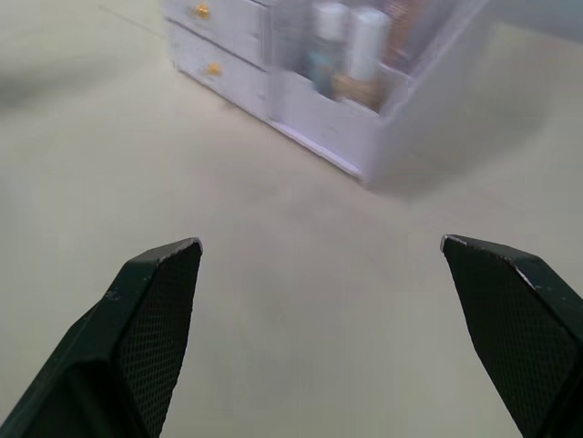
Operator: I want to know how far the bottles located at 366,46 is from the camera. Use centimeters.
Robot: 25.9 cm
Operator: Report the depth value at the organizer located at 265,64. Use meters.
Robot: 0.293 m
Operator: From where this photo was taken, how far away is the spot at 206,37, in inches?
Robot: 12.8 in
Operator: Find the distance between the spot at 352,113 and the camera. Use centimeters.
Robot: 28.0 cm
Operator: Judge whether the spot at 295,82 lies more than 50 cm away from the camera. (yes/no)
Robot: no
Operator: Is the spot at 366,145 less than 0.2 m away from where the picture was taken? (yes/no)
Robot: no
